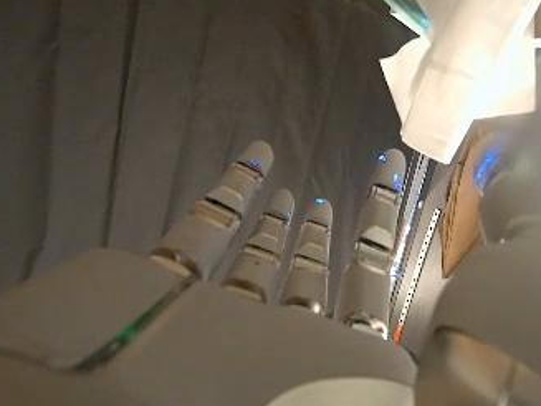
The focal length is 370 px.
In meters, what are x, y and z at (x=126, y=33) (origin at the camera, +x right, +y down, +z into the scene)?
(-0.202, -0.233, 0.636)

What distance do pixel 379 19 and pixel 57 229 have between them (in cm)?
76.2

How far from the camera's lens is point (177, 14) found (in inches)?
26.09

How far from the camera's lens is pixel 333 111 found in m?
0.871

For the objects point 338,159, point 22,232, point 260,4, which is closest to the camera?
point 22,232

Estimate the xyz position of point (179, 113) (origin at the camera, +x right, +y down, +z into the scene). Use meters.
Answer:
(-0.145, -0.141, 0.704)

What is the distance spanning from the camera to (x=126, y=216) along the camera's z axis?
0.707m

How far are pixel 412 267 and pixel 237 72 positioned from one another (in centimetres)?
178.3

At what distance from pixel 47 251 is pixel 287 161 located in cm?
43.7

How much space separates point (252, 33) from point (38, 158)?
38.5cm

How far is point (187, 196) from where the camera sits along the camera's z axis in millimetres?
750

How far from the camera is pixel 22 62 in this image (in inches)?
23.24

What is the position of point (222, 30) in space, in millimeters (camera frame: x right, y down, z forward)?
(-73, -278, 702)

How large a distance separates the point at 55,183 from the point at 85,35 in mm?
202

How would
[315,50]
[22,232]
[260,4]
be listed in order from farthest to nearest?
[315,50] > [260,4] > [22,232]

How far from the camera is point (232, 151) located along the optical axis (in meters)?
0.772

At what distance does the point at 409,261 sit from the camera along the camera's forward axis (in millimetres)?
2150

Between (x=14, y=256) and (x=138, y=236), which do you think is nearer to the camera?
(x=14, y=256)

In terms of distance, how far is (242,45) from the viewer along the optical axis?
72.6 centimetres

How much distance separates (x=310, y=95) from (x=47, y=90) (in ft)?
1.480

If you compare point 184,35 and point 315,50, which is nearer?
point 184,35

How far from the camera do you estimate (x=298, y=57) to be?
0.790 m

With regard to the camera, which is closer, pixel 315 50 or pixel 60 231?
pixel 60 231
